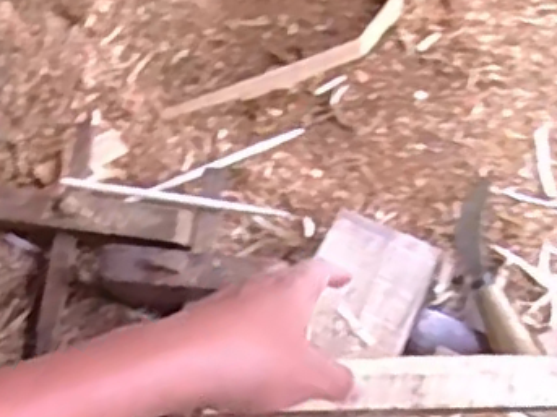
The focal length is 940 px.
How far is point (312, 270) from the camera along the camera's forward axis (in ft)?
1.70

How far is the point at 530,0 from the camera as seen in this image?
91.3cm

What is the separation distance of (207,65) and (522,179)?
307 mm

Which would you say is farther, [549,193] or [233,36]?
[233,36]

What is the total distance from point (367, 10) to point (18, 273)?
411 millimetres

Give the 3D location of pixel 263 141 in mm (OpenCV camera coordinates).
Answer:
(-13, -60, 851)

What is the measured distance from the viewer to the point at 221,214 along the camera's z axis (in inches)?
31.28

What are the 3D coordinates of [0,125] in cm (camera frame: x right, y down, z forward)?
(-25.3, -7.5, 85.4)

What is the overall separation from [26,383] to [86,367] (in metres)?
0.03

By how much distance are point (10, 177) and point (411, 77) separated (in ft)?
1.22

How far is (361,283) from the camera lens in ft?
2.38

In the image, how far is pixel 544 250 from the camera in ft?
2.60

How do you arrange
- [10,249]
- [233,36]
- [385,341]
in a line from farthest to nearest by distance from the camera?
[233,36] → [10,249] → [385,341]

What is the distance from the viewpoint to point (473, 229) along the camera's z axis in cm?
80.6

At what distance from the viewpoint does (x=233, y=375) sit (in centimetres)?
42.0

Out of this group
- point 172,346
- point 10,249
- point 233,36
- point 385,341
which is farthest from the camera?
point 233,36

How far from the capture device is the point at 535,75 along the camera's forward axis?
2.870 feet

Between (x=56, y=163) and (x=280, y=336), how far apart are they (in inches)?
16.78

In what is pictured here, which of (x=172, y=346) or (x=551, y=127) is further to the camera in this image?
(x=551, y=127)

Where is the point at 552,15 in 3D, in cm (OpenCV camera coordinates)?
(26.1, -18.3, 90.8)

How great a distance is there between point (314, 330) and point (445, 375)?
134 mm

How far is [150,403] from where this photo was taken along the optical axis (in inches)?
15.74

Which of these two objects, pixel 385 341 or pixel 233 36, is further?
pixel 233 36
